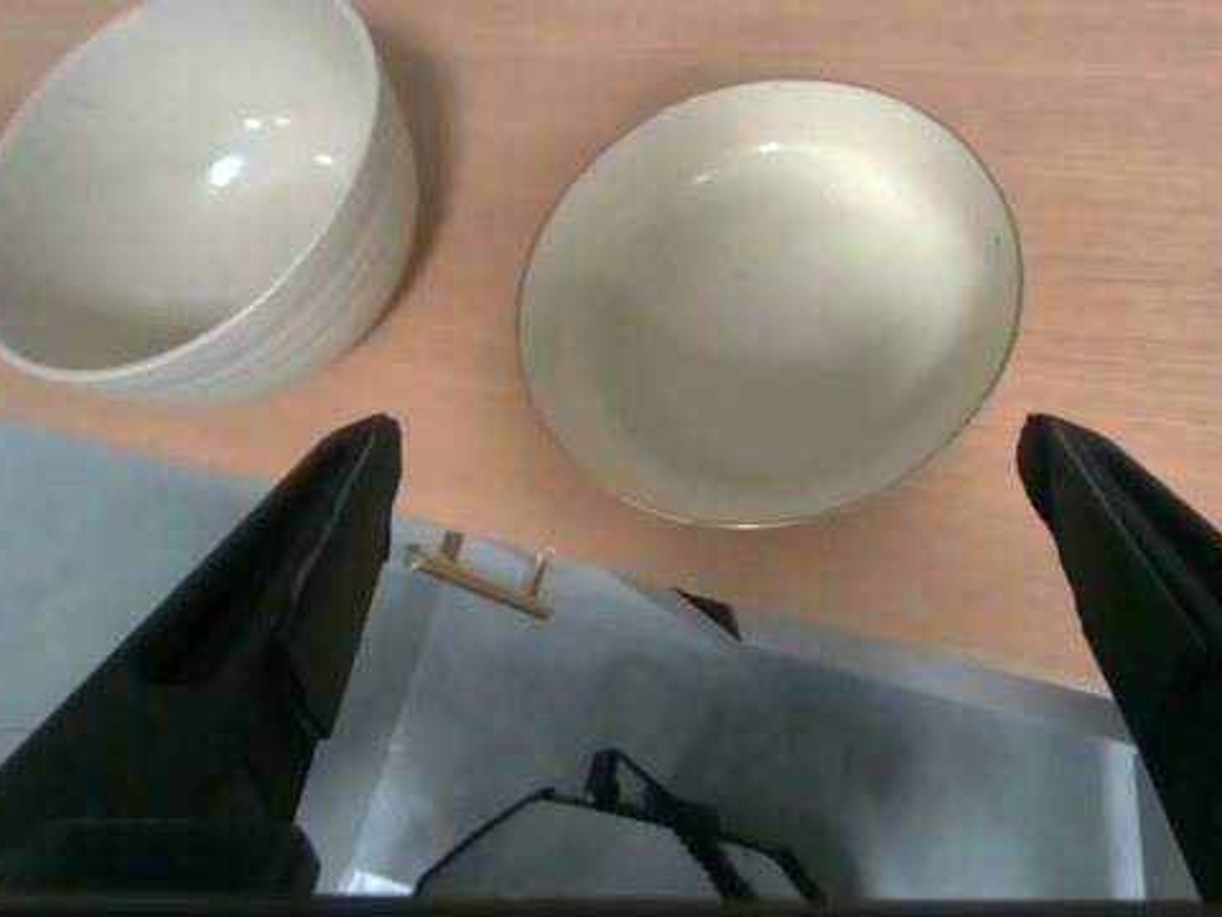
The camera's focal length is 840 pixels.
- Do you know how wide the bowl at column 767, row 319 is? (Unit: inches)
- About 6.2 in
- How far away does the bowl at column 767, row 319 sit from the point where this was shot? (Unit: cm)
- About 27.9 cm
